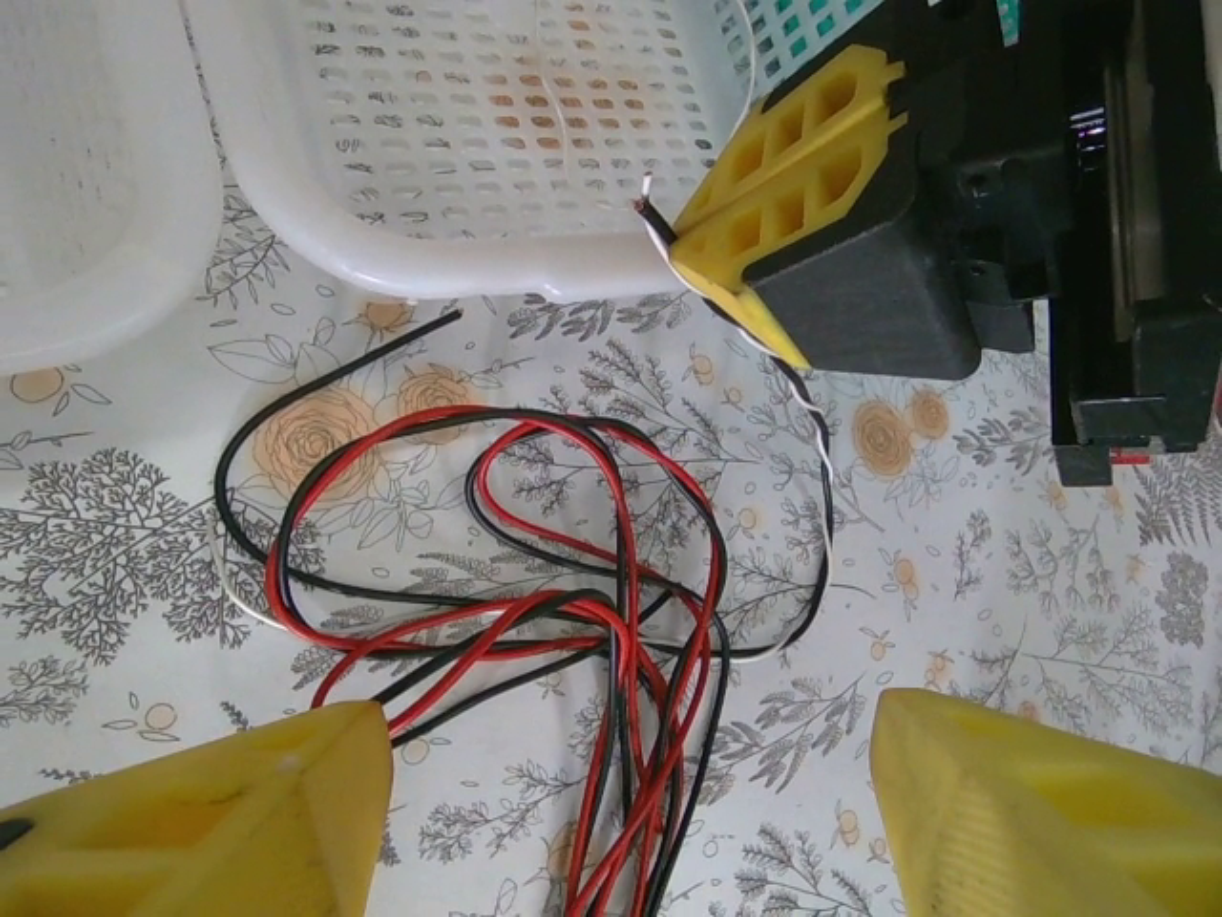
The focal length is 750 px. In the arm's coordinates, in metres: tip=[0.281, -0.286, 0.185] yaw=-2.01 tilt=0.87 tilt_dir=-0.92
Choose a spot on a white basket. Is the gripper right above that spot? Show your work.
White basket: at (107, 163)
Where the gripper would land: (373, 705)
Error right in the picture ≈ -0.080 m
Error up in the picture ≈ 0.112 m
Picture right, in the arm's axes = (cos(yaw), sin(yaw)) = (cos(-2.01), sin(-2.01)) = (-0.425, -0.905)
Picture up, in the arm's axes = (-sin(yaw), cos(yaw)) = (0.905, -0.425)
Move = error right × picture right + error up × picture up = -0.080 × (-0.425, -0.905) + 0.112 × (0.905, -0.425) = (0.135, 0.025) m
New position = tip + move = (0.281, -0.286) + (0.135, 0.025) = (0.416, -0.261) m
Length of the move = √(0.135² + 0.025²) = 0.137 m
Lined up (within 0.02 m)? 0.137 ≥ 0.02, so no
